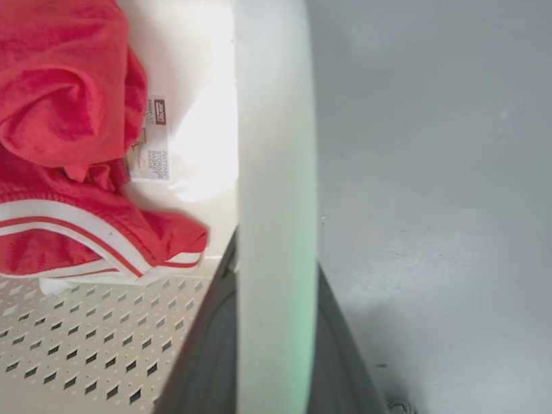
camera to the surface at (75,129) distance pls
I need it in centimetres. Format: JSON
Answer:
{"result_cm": 17.2}
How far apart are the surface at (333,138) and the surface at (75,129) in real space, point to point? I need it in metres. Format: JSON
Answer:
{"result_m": 0.232}
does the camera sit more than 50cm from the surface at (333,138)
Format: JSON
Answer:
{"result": false}
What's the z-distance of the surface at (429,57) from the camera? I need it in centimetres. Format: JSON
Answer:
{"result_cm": 29.1}
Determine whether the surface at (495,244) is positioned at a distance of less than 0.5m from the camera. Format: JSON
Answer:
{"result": true}
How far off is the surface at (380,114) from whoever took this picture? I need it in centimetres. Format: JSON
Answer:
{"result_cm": 31.7}
